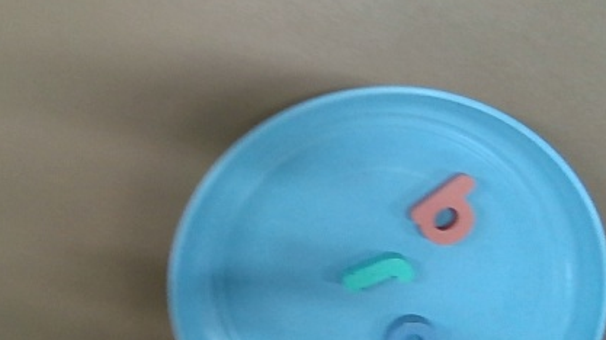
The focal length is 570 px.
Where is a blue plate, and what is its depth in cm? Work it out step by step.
Pixel: (490, 337)
Opposite edges: (172, 322), (604, 236)
Apparent span = √((604 - 172)² + (322 - 236)²) = 440 px
Physical span ≈ 19.5 cm
Depth = focal length · physical span / apparent span = 570 · 19.5 / 440 = 25.3 cm
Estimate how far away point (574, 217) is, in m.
0.25
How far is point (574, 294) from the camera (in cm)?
25.9
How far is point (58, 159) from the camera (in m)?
0.28
